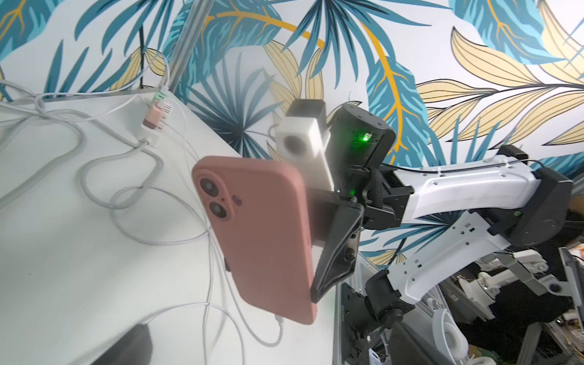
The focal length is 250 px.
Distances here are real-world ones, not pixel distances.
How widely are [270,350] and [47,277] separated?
12.90 inches

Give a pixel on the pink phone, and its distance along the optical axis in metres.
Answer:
(260,222), 0.158 metres

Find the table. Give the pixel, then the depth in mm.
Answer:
(32, 279), 249 mm

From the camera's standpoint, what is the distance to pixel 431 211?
369 mm

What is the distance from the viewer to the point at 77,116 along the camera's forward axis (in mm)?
441

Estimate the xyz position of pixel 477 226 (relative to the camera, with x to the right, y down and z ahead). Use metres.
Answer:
(0.306, 0.070, 0.440)

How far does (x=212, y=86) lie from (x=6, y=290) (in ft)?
2.178

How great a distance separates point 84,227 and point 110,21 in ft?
1.329

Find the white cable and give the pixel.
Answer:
[279, 320]

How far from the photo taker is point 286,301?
0.655 ft

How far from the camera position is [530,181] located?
36.4 centimetres

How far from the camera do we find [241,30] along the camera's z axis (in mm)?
696

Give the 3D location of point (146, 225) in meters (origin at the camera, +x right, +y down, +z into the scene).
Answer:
(-0.247, 0.068, 0.393)

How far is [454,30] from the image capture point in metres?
0.622

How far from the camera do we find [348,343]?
0.523 meters

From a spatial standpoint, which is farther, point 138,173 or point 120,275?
point 138,173

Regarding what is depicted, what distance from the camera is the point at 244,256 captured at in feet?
0.603

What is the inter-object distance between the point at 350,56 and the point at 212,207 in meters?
0.637

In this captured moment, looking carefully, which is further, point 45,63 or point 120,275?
point 45,63

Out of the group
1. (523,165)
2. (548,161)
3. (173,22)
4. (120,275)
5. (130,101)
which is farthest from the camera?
(548,161)
